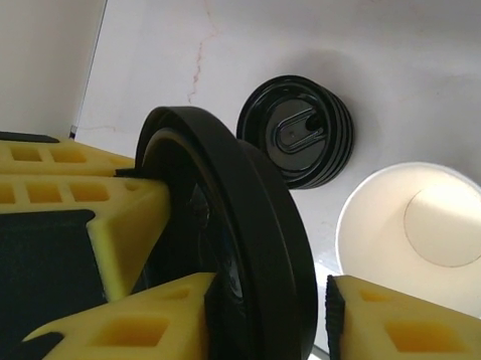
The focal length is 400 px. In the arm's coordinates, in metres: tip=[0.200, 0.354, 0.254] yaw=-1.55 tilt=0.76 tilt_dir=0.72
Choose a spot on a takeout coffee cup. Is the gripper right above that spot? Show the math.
Takeout coffee cup: at (423, 236)
Spot straight below the gripper: (440, 220)
Error right in the picture ≈ -0.013 m
Error up in the picture ≈ -0.013 m
Picture right, in the arm's axes = (cos(yaw), sin(yaw)) = (cos(-1.55), sin(-1.55)) = (0.021, -1.000)
Picture up, in the arm's axes = (-sin(yaw), cos(yaw)) = (1.000, 0.021)
Move = error right × picture right + error up × picture up = -0.013 × (0.021, -1.000) + (-0.013) × (1.000, 0.021) = (-0.013, 0.013) m
Goal = tip + move = (0.200, 0.354) + (-0.013, 0.013) = (0.187, 0.367) m
Length of the move = √((-0.013)² + 0.013²) = 0.018 m
Lined up (within 0.02 m)? 0.018 < 0.02, so yes
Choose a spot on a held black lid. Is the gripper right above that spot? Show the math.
Held black lid: at (242, 211)
Spot straight below the gripper: (440, 220)
Error right in the picture ≈ 0.003 m
Error up in the picture ≈ 0.020 m
Picture right, in the arm's axes = (cos(yaw), sin(yaw)) = (cos(-1.55), sin(-1.55)) = (0.021, -1.000)
Picture up, in the arm's axes = (-sin(yaw), cos(yaw)) = (1.000, 0.021)
Move = error right × picture right + error up × picture up = 0.003 × (0.021, -1.000) + 0.020 × (1.000, 0.021) = (0.020, -0.003) m
Goal = tip + move = (0.200, 0.354) + (0.020, -0.003) = (0.220, 0.351) m
Length of the move = √(0.020² + (-0.003)²) = 0.02022 m
Lined up (within 0.02 m)? 0.02022 ≥ 0.02, so no
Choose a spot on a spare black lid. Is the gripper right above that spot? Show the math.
Spare black lid: at (295, 131)
Spot straight below the gripper: (440, 220)
Error right in the picture ≈ -0.103 m
Error up in the picture ≈ 0.069 m
Picture right, in the arm's axes = (cos(yaw), sin(yaw)) = (cos(-1.55), sin(-1.55)) = (0.021, -1.000)
Picture up, in the arm's axes = (-sin(yaw), cos(yaw)) = (1.000, 0.021)
Move = error right × picture right + error up × picture up = -0.103 × (0.021, -1.000) + 0.069 × (1.000, 0.021) = (0.067, 0.104) m
Goal = tip + move = (0.200, 0.354) + (0.067, 0.104) = (0.267, 0.458) m
Length of the move = √(0.067² + 0.104²) = 0.124 m
Lined up (within 0.02 m)? 0.124 ≥ 0.02, so no
